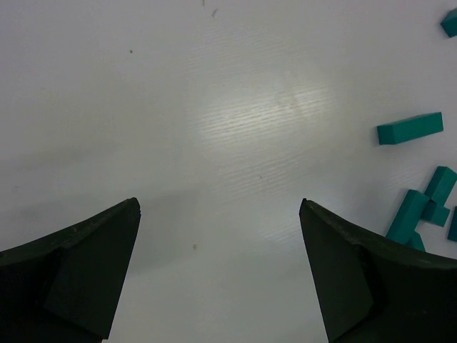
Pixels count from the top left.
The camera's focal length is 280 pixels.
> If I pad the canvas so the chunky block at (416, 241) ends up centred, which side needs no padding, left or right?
left
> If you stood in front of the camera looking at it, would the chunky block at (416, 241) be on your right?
no
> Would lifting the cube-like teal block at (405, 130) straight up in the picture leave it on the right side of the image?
yes
